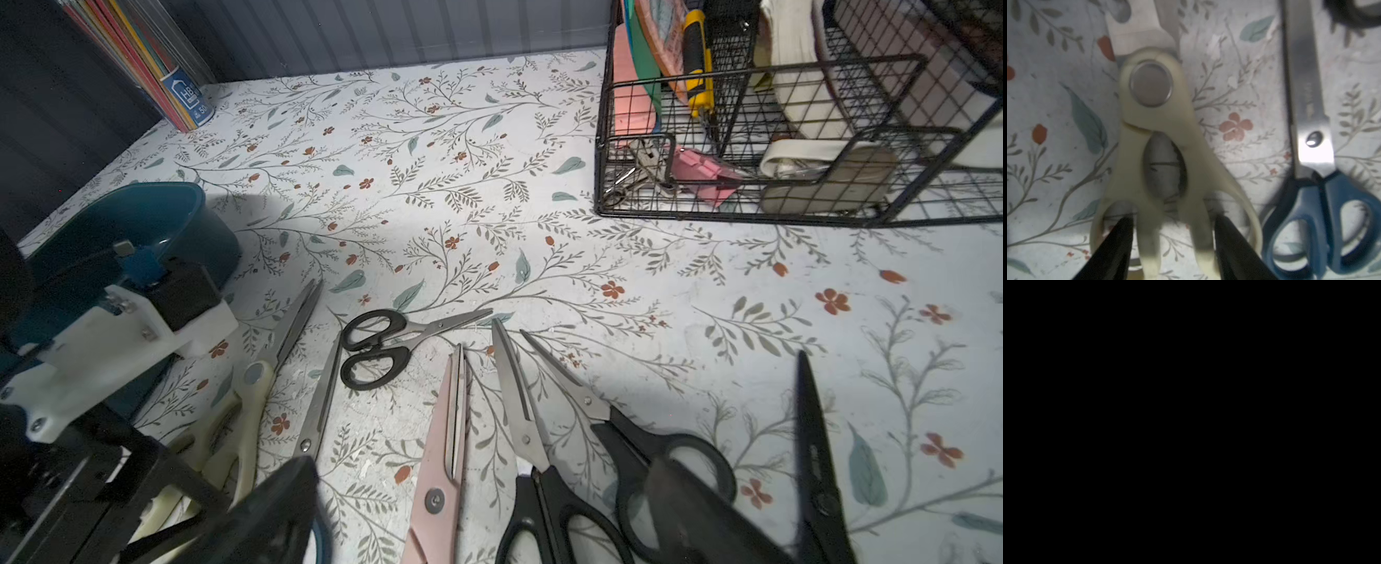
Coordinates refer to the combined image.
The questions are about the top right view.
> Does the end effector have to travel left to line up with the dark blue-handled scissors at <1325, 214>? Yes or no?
no
